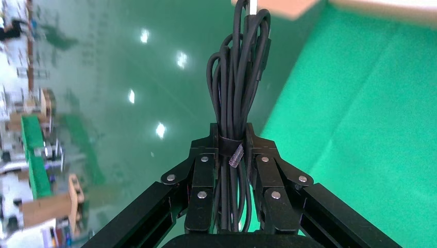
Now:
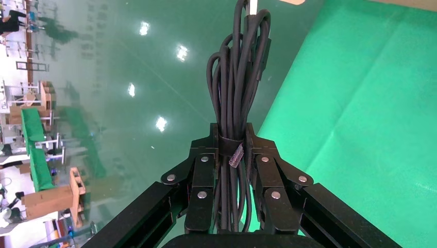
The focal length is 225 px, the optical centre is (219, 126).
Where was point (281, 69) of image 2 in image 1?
[279, 77]
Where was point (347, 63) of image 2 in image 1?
[344, 71]
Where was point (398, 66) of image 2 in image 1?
[394, 75]
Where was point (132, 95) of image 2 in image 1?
[132, 101]
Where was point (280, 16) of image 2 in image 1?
[277, 25]
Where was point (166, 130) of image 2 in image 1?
[166, 137]
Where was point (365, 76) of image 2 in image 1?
[362, 85]
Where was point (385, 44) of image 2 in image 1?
[381, 53]
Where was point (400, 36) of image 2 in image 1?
[395, 46]
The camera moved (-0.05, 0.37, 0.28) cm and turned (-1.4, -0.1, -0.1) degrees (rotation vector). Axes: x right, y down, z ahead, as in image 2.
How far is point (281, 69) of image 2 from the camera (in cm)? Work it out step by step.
Match in image 1: (279, 77)
Lens distortion: small
Without the rotation = (279, 77) rotated by (1.4, 0.1, 0.1) degrees = (280, 71)
Disparity in y = 71 - 69 = 2 px, too small to triangulate
Depth ≈ 40.2 cm
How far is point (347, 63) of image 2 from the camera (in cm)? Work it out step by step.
Match in image 1: (344, 71)
Lens distortion: small
Without the rotation = (344, 71) rotated by (1.4, 0.1, 0.1) degrees = (345, 65)
Disparity in x = 345 - 347 = -2 px, too small to triangulate
Depth ≈ 33.0 cm
